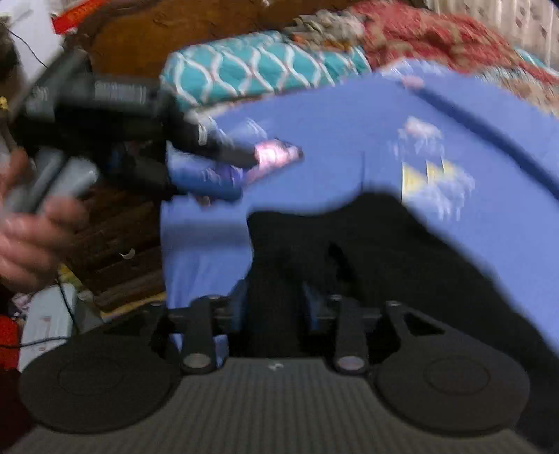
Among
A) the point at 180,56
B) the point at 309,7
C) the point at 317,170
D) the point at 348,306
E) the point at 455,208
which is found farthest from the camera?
the point at 309,7

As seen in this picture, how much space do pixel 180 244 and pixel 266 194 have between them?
111mm

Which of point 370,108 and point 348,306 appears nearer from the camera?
point 348,306

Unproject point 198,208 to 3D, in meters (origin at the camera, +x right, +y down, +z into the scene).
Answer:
(-0.092, -0.017, 0.298)

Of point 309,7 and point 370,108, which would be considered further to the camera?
point 309,7

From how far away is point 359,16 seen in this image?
2.026ft

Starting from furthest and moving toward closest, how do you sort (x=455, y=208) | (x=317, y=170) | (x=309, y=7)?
(x=309, y=7) > (x=317, y=170) > (x=455, y=208)

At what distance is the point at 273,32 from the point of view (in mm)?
639

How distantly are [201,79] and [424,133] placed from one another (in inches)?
18.35

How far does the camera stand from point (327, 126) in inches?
16.01

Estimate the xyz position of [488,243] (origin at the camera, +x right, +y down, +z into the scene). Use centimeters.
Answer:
(22.6, 2.3, 20.8)

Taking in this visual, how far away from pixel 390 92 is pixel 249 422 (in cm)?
62.7

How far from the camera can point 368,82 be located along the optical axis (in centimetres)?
53.9

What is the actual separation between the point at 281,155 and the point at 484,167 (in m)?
0.315

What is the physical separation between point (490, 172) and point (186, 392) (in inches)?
17.07

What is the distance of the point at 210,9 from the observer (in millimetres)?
626

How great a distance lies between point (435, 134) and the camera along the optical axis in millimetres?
369

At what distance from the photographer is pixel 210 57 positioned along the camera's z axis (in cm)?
51.4

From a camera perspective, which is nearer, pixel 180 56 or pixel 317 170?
pixel 317 170

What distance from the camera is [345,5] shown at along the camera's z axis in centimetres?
68.4

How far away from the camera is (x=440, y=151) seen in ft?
1.086

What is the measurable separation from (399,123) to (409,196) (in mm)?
209

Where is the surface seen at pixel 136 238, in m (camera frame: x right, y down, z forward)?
(-0.376, 0.043, 0.628)
